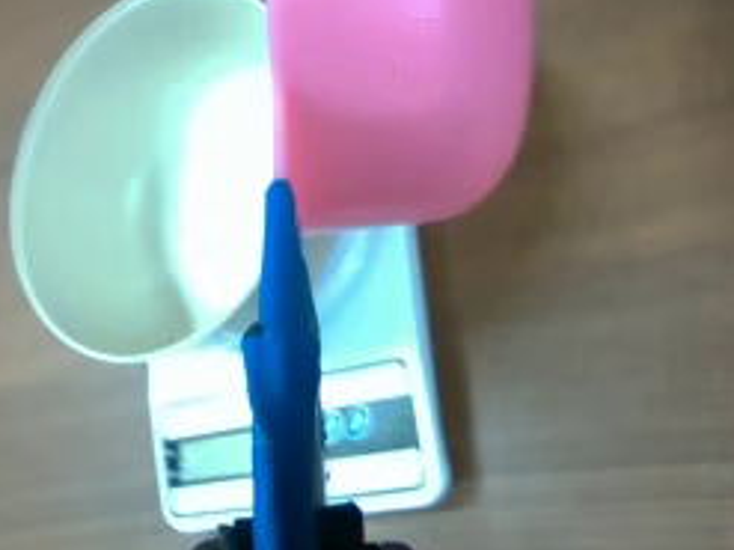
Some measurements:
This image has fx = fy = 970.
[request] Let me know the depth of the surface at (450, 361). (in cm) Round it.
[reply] Along the camera's viewing axis, the surface at (450, 361) is 43 cm out.
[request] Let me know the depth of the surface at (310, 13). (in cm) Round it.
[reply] Along the camera's viewing axis, the surface at (310, 13) is 11 cm out.
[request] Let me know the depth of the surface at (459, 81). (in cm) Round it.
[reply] Along the camera's viewing axis, the surface at (459, 81) is 12 cm out.
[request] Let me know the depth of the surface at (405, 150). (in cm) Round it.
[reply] Along the camera's viewing axis, the surface at (405, 150) is 12 cm out.
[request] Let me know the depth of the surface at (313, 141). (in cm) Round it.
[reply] Along the camera's viewing axis, the surface at (313, 141) is 12 cm out.
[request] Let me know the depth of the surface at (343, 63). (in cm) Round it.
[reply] Along the camera's viewing axis, the surface at (343, 63) is 11 cm out.
